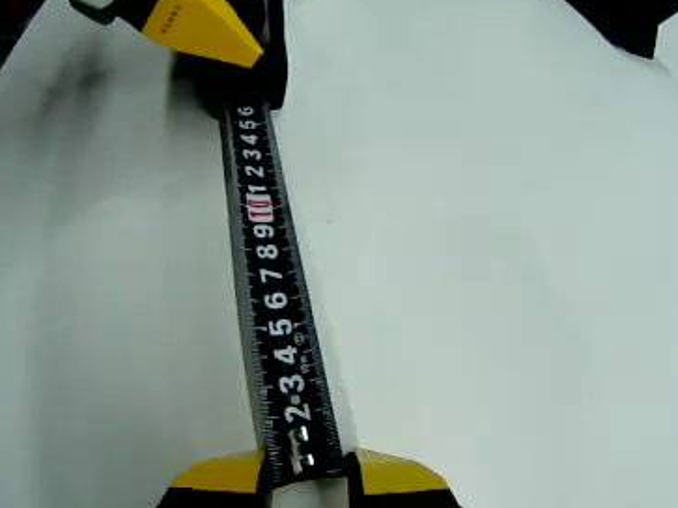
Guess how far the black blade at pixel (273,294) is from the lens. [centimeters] 13.5 cm
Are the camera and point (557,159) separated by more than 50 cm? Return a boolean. false
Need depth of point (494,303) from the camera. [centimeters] 15.2 cm
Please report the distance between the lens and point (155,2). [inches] 4.8 in
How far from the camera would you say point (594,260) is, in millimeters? 167 mm
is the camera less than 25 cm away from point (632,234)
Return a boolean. true
